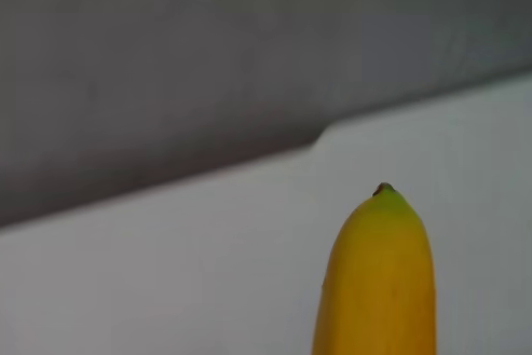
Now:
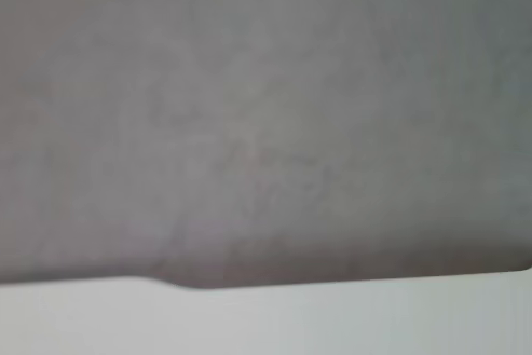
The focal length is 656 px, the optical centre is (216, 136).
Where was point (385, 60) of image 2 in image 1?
out of view
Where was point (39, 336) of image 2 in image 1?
out of view
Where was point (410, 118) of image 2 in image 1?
[158, 31]
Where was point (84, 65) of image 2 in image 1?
out of view
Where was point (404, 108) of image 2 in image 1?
[149, 21]
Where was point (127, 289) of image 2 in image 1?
out of view
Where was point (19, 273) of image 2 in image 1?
out of view
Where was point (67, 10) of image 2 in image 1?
out of view
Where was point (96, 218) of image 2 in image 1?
out of view
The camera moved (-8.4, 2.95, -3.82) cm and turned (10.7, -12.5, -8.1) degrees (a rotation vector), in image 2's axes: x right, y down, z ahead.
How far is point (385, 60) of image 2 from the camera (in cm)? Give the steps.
Same point in image 1: out of view, so can't triangulate
Depth ≈ 49.1 cm
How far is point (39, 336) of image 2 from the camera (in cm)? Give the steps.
Same point in image 1: out of view, so can't triangulate
Depth ≈ 41.0 cm
